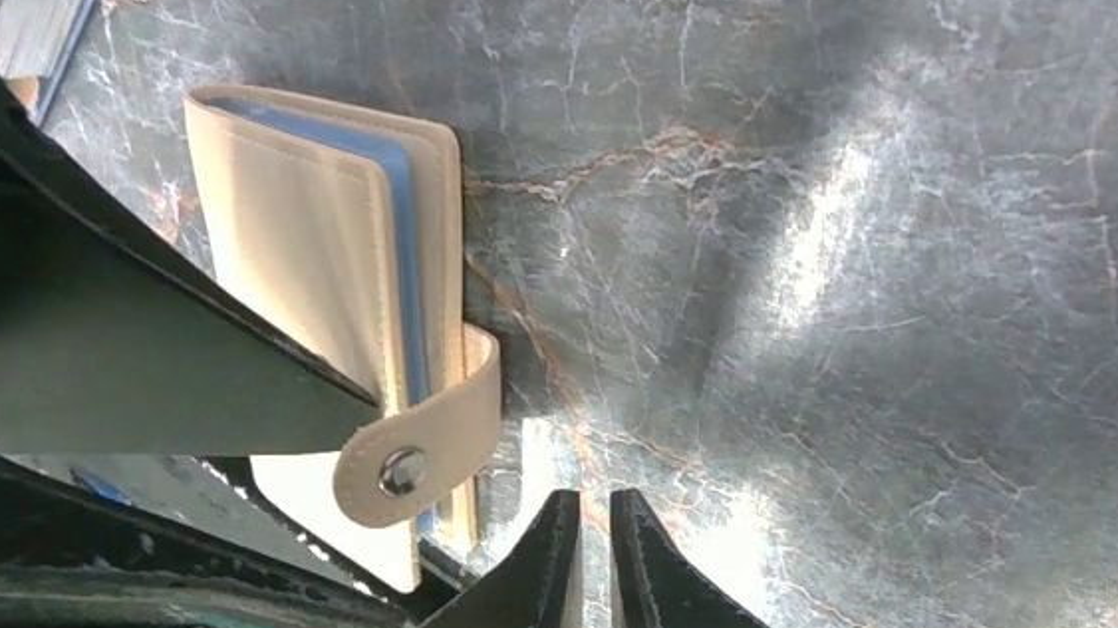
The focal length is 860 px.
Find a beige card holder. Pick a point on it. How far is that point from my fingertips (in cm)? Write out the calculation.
Where the fingertips would meet: at (596, 505), depth ≈ 14.9 cm
Beige card holder: at (294, 195), depth ≈ 17.5 cm
Forward = object depth − fingertip depth = 17.5 − 14.9 = 2.6 cm
Right of the fingertips ≈ -6.2 cm
Down from the fingertips ≈ -6.0 cm
Total distance = √(forward² + right² + down²) = √(2.6² + (-6.2)² + (-6.0)²) = 9.0 cm
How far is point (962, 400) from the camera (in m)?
0.125
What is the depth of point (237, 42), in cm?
19.8
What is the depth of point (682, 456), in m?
0.163
